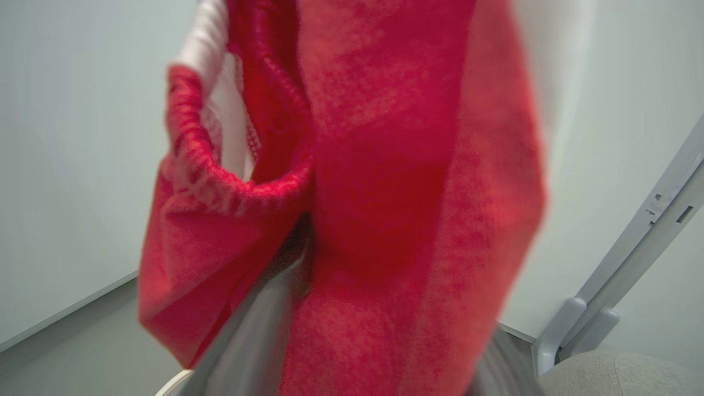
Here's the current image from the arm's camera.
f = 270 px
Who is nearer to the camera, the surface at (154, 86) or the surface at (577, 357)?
surface at (577, 357)
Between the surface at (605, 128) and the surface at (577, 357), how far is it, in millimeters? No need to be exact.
390
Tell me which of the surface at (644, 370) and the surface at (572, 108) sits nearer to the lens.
surface at (644, 370)
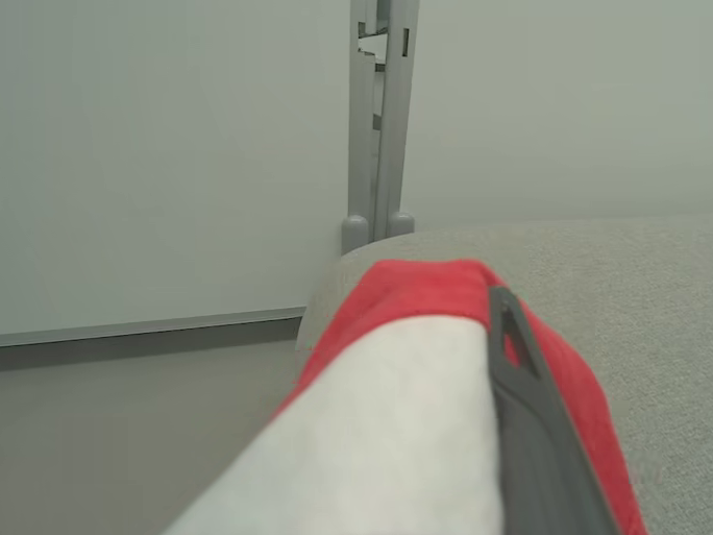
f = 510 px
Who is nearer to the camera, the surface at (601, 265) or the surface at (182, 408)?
surface at (601, 265)
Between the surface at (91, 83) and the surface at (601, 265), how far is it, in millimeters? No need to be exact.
594
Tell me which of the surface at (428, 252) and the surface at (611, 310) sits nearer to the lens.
surface at (611, 310)
